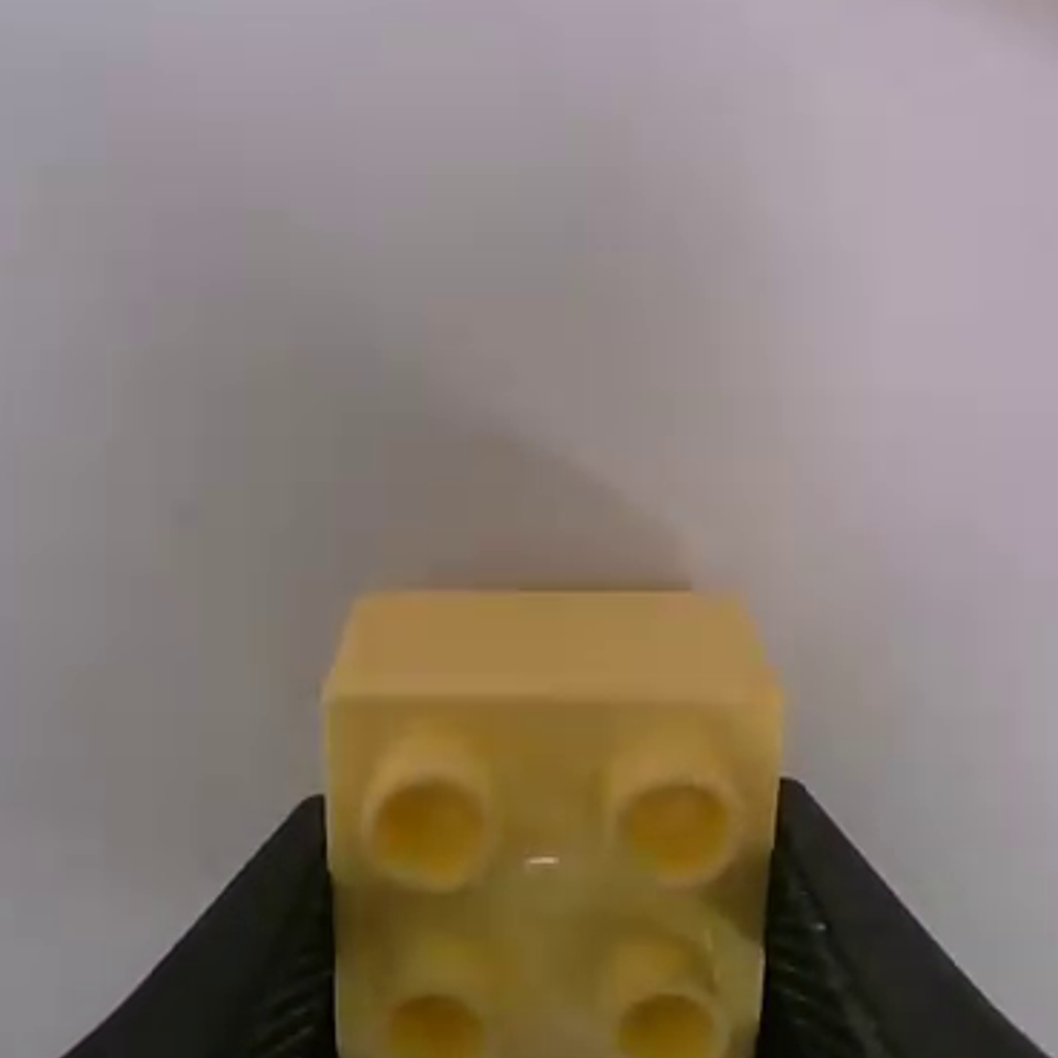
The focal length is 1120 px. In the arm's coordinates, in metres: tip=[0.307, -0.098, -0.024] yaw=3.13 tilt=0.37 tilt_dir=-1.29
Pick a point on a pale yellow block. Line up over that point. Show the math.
Pale yellow block: pixel (549, 709)
Where the gripper would land: (549, 852)
Gap right in the picture ~ 0.002 m
Gap up in the picture ~ 0.018 m
Picture right, in the arm's axes = (cos(yaw), sin(yaw)) = (cos(3.13), sin(3.13)) = (-1.000, 0.012)
Picture up, in the arm's axes = (-sin(yaw), cos(yaw)) = (-0.012, -1.000)
Move = gap right * picture right + gap up * picture up = 0.002 * (-1.000, 0.012) + 0.018 * (-0.012, -1.000) = (-0.002, -0.018) m
New position = tip + move = (0.307, -0.098) + (-0.002, -0.018) = (0.305, -0.116) m
Length of the move = sqrt((-0.002)**2 + (-0.018)**2) = 0.018 m
Lined up before the move (within 0.02 m)? 0.018 < 0.02, so yes
